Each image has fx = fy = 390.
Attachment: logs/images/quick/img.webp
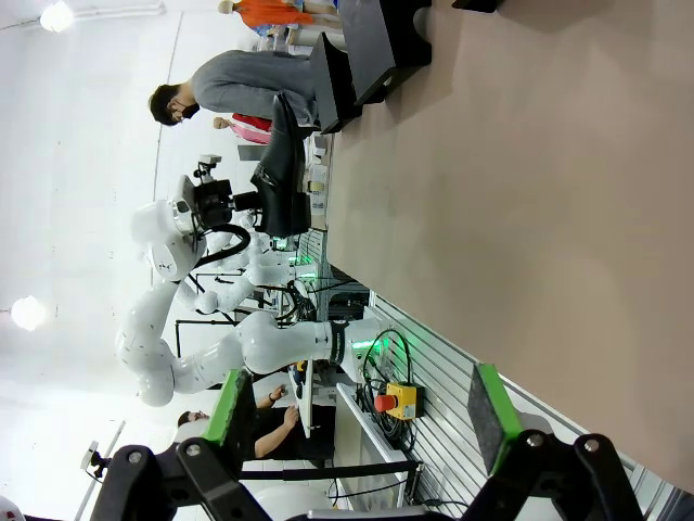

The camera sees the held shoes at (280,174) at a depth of 0.688 m.
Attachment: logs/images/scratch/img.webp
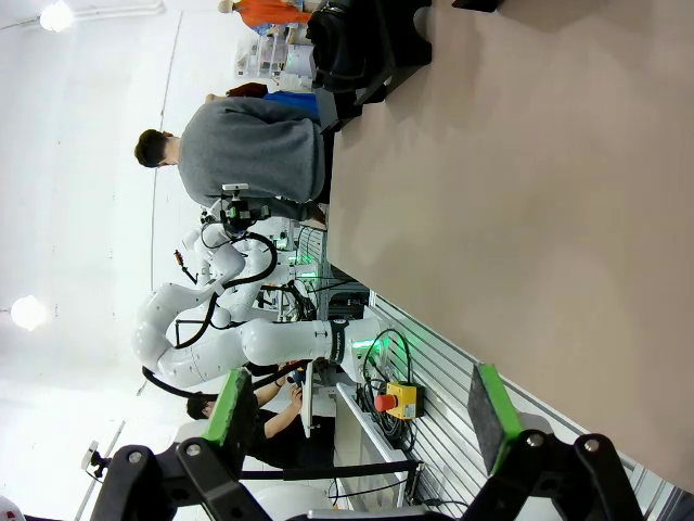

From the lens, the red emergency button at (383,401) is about 0.823 m away.
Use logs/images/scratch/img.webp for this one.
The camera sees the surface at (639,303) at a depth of 0.219 m.
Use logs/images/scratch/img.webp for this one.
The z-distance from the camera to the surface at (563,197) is 0.299 m.
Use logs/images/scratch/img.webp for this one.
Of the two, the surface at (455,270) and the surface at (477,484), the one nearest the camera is the surface at (455,270).
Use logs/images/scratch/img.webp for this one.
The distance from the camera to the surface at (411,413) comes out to 0.815 m.
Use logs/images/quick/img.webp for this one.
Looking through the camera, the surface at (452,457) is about 0.689 m away.
